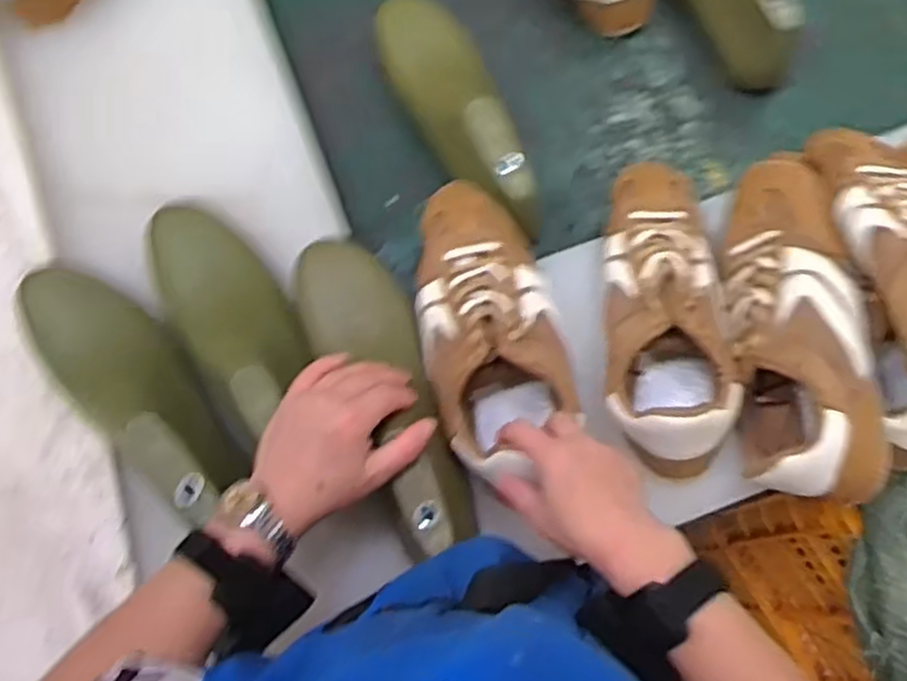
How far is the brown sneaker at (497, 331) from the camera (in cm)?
62.9
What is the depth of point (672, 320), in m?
0.583
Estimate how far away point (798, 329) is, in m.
0.556
